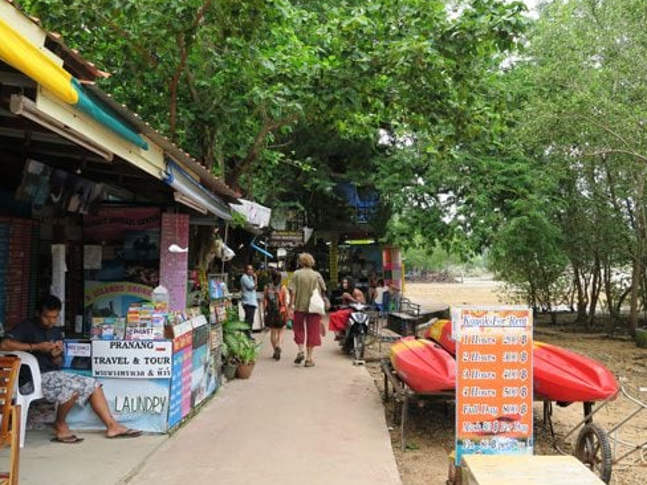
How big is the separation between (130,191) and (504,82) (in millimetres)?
10586

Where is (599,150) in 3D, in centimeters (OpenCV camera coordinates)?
(601, -200, 1189)

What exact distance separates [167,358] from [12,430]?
170cm

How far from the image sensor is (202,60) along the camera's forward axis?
7.97 meters

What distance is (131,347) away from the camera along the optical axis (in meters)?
5.28

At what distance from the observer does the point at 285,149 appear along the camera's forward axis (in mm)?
17961

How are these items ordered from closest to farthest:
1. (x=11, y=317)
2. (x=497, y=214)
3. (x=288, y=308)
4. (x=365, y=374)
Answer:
(x=11, y=317), (x=365, y=374), (x=288, y=308), (x=497, y=214)

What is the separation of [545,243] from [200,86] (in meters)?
10.1

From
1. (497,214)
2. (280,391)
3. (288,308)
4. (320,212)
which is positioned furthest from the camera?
(320,212)

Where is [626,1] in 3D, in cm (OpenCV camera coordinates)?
(605, -481, 1094)

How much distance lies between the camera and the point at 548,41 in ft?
43.9

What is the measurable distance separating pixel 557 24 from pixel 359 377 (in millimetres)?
9776

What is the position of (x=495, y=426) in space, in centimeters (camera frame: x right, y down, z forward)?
(133, 142, 424)

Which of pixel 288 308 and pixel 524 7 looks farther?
pixel 288 308

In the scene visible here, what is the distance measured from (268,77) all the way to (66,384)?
4793 millimetres

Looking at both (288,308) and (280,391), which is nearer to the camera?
(280,391)

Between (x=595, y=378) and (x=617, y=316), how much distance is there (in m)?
17.7

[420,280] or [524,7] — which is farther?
[420,280]

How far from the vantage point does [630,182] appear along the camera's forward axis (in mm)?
14898

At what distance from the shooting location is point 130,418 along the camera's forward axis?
17.4ft

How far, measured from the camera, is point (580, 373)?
4949 mm

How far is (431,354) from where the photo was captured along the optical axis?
5460mm

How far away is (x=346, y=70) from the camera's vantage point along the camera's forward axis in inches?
280
